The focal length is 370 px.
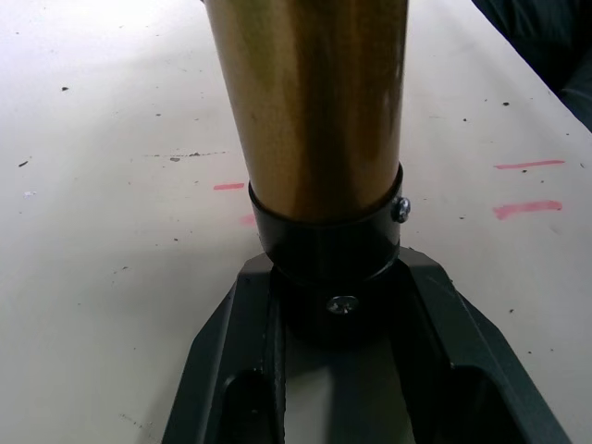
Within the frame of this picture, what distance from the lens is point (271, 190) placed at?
6.2 centimetres

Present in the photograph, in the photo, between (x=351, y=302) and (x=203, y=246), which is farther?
(x=203, y=246)

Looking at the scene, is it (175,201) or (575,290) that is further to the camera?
(175,201)

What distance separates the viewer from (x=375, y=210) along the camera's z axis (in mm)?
64

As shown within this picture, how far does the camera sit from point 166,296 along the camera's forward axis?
0.331ft

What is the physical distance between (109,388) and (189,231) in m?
0.05

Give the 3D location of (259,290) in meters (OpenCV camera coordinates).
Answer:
(-0.007, 0.013, 0.071)

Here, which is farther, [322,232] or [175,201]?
[175,201]

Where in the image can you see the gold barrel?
[309, 102]

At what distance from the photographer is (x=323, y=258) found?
0.218 feet

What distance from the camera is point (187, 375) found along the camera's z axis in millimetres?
61

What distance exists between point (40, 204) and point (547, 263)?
167mm

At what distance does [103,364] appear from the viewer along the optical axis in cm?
8.9

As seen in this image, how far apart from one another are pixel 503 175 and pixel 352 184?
0.09 meters

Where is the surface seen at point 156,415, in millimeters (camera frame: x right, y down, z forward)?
(-30, 43, 80)

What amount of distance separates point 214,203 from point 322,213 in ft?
0.23

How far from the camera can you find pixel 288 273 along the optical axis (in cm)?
7.2

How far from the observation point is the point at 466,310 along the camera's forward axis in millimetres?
64
